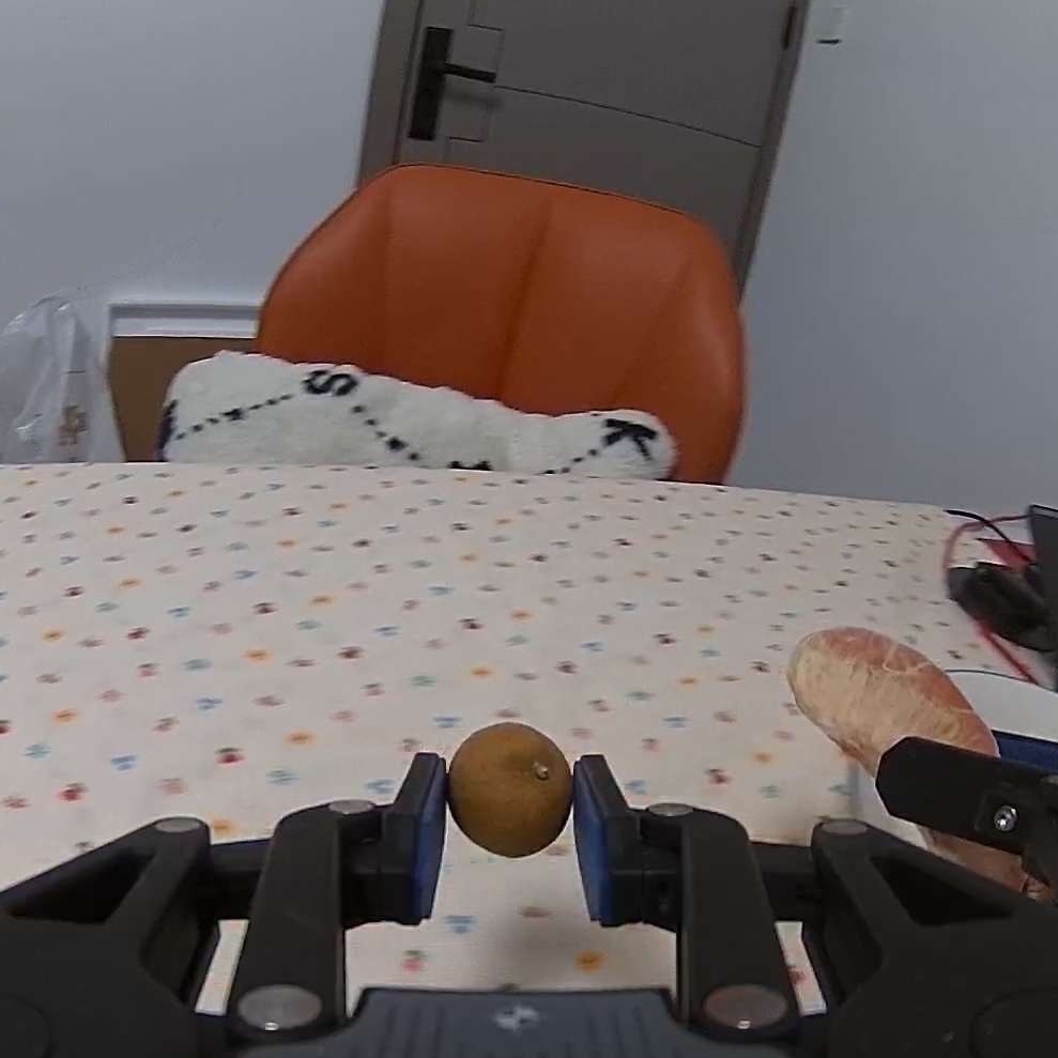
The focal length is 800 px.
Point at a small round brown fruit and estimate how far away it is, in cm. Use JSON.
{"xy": [507, 770], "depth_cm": 14.8}
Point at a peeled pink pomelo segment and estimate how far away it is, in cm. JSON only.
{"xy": [857, 684], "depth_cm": 18.7}
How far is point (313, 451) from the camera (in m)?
0.670
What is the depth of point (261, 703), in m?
0.281
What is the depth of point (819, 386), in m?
1.455
